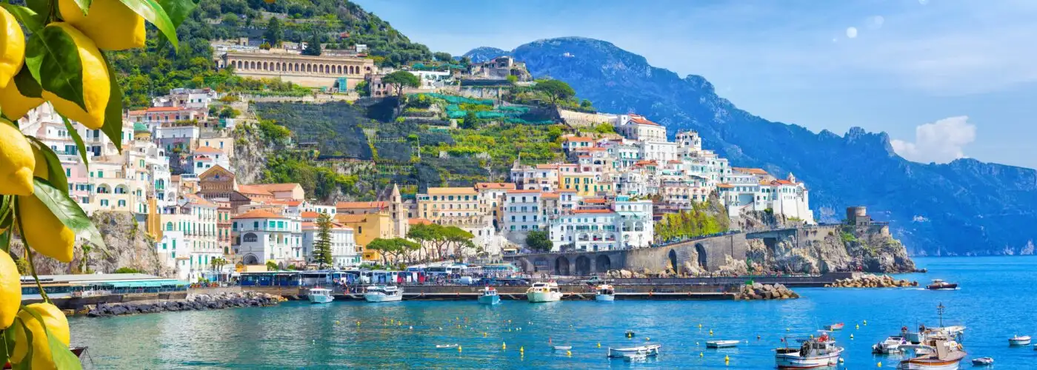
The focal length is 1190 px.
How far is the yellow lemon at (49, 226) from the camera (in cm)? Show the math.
Endpoints: (18, 204), (73, 257)
Physical size ≈ 11.9 cm
Size in the image = √((73 − 18)² + (257 − 204)²) = 76 px
Distance from the camera = focal length × physical size ÷ size in the image = 1190 × 11.9 ÷ 76 = 186.3 cm
